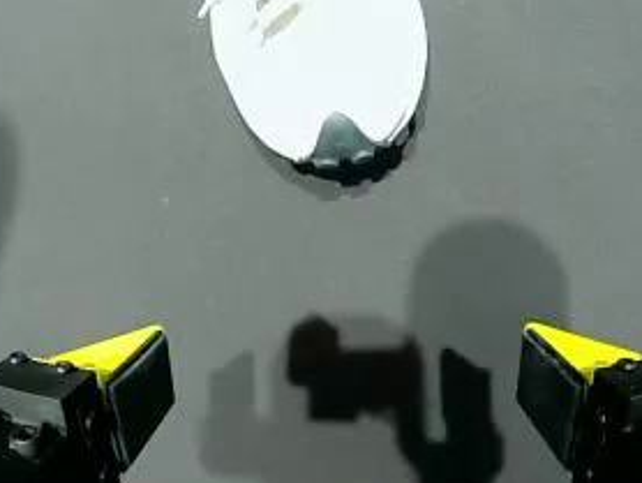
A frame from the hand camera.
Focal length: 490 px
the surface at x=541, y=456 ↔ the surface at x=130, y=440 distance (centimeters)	18
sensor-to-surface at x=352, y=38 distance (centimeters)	19
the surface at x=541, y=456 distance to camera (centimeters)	20
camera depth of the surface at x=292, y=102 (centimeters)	20
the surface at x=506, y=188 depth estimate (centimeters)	22
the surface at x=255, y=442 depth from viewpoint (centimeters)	22
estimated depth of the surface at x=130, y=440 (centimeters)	10
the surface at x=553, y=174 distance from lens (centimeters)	22
